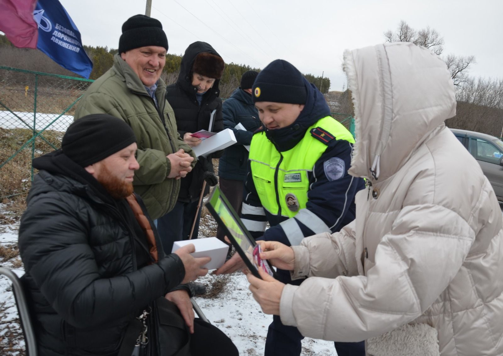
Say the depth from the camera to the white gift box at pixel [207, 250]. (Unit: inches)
71.1 inches, roughly.
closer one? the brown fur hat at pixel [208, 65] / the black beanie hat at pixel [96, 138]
The black beanie hat is closer.
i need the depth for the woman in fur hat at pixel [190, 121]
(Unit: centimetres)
Approximately 293.0 centimetres.
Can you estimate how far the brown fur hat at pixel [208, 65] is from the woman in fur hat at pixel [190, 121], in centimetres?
Roughly 32.5 centimetres in a straight line.
